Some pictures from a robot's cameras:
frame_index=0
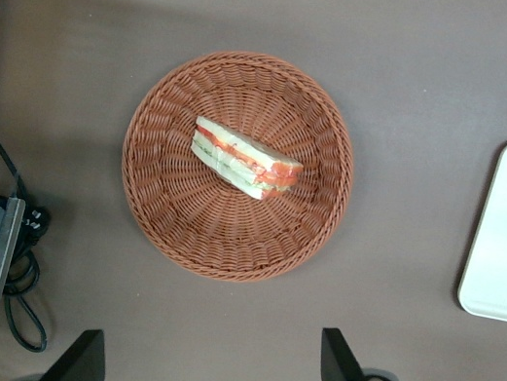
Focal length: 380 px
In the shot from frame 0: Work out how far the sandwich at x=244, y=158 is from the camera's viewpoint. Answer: ~47 cm.
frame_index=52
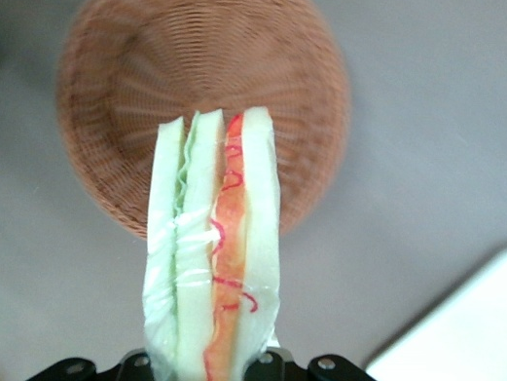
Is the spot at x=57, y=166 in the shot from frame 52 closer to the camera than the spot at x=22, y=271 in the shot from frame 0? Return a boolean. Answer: True
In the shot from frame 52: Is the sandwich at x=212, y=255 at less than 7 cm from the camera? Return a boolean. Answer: False
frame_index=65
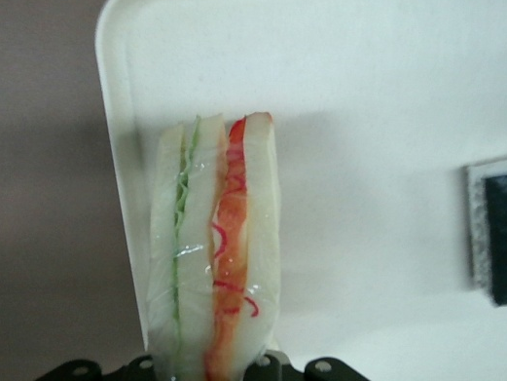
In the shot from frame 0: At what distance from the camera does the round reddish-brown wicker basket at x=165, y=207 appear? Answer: ~53 cm.
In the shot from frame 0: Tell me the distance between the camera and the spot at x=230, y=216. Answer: ~54 cm.
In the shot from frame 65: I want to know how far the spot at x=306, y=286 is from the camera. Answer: ~23 cm.
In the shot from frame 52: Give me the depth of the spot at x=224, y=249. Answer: ~12 cm.
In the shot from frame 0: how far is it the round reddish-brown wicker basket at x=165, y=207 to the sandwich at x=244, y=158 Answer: ~14 cm.
